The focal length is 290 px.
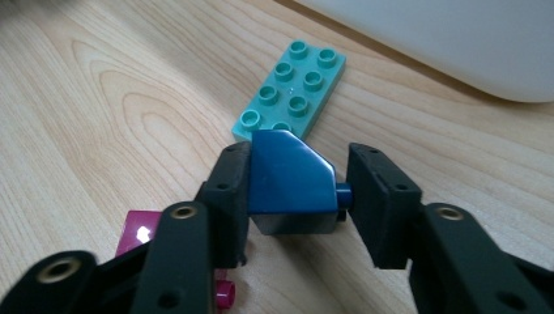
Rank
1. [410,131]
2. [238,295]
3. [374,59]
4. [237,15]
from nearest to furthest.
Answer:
[238,295], [410,131], [374,59], [237,15]

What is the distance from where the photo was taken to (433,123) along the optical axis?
13.1cm

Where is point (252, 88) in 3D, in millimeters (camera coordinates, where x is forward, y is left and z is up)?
(156, 13, 37)

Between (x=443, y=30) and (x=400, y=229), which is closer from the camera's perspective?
(x=400, y=229)

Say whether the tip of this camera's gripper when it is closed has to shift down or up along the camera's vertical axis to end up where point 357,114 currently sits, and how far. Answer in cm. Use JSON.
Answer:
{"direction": "up", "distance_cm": 2.7}

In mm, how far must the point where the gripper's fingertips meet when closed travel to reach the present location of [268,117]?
35

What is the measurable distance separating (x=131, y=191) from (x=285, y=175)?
86 mm

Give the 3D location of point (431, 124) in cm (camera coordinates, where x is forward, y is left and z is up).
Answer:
(13.1, -7.2, 1.5)

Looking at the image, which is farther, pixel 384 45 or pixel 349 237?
pixel 384 45

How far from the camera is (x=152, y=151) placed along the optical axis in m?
0.146

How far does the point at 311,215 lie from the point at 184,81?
11.9 centimetres

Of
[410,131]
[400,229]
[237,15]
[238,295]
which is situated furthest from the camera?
[237,15]

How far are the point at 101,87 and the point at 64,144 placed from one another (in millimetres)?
41

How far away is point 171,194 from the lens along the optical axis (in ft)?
0.438

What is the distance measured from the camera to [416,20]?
12.2cm

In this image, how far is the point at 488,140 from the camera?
0.408 feet

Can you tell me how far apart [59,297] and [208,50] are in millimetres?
154

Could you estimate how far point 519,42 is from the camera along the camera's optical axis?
0.101 metres

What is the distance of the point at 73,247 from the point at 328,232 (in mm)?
114

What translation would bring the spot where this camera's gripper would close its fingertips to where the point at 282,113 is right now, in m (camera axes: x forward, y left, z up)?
(0.021, 0.006, 0.027)

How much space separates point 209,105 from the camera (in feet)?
0.506

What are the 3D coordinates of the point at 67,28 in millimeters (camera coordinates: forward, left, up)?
(205, 152, 94)

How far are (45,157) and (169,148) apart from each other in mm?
72

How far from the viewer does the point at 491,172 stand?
0.387 feet

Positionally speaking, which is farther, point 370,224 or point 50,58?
point 50,58

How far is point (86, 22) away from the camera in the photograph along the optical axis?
205 millimetres

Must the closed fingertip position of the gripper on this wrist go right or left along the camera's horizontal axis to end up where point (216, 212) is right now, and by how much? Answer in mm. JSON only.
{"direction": "left", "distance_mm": 24}
